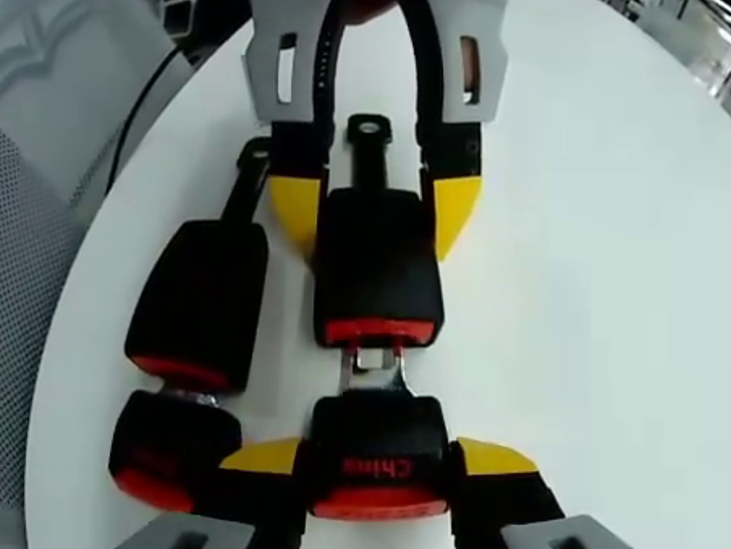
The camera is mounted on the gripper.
Camera-to-point x=346, y=65 range?
(A) 386 mm
(B) 271 mm
Answer: B
What's the depth of point x=115, y=255 in this frame?
(A) 168 mm
(B) 361 mm
Answer: A
What's the length of the vector from point x=576, y=319 to point x=387, y=303?
(A) 111 mm
(B) 77 mm
(C) 159 mm
Answer: A
